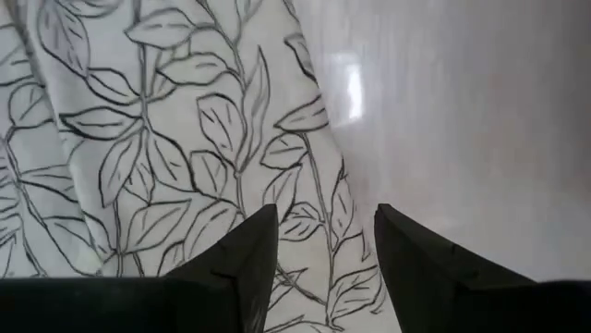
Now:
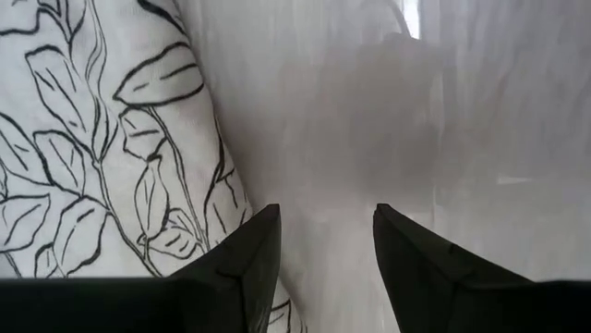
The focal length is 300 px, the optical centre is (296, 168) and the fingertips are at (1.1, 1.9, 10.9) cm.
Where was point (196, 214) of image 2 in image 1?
[324, 201]
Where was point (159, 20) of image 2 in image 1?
[312, 82]
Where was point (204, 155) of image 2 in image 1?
[334, 162]
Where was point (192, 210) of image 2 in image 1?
[321, 199]
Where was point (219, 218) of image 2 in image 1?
[342, 203]
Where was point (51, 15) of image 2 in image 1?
[233, 75]
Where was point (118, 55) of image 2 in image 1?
[285, 100]
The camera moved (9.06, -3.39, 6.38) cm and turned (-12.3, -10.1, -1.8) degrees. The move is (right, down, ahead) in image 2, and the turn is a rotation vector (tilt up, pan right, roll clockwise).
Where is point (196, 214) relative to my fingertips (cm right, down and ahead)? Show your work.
Match in image 1: (324, 201)
Lens distortion: small
With the camera's turn undone = (324, 201) rotated by (12.3, 10.1, 1.8) degrees = (379, 138)
Parallax in x = 379 - 196 = 183 px
Pixels from centre = 379 - 296 = 83 px
Depth = (focal length * move right - pixels from centre * move ahead) / parallax = (300 * 9.06 - 83 * 6.38) / 183 = (2718 - 529.54) / 183 = 2188.46 / 183 = 12.0 cm
Right of the camera = (x - centre x) * depth / focal length = (196 - 296) * 12.0 / 300 = -4.0 cm
Down from the camera = (y - centre y) * depth / focal length = (214 - 168) * 12.0 / 300 = 1.8 cm
Offset = (right, down, depth) - fingertips = (-4.0, 1.8, 12.0) - (1.1, 1.9, 10.9) = (-5.1, -0.1, 1.1) cm
Would closing now pinch that exact spot? no
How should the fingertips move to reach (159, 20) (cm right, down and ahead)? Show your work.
Match in image 1: (312, 82)
Lens distortion: small
With the camera's turn undone = (312, 82) rotated by (12.3, 10.1, 1.8) degrees = (375, 4)
Parallax in x = 375 - 159 = 216 px
Pixels from centre = 375 - 296 = 79 px
Depth = (focal length * move right - pixels from centre * move ahead) / parallax = (300 * 9.06 - 79 * 6.38) / 216 = (2718 - 504.02) / 216 = 2213.98 / 216 = 10.2 cm
Right of the camera = (x - centre x) * depth / focal length = (159 - 296) * 10.2 / 300 = -4.7 cm
Down from the camera = (y - centre y) * depth / focal length = (20 - 168) * 10.2 / 300 = -5.0 cm
Offset = (right, down, depth) - fingertips = (-4.7, -5.0, 10.2) - (1.1, 1.9, 10.9) = (-5.8, -6.9, -0.7) cm
Would closing now pinch that exact spot? no
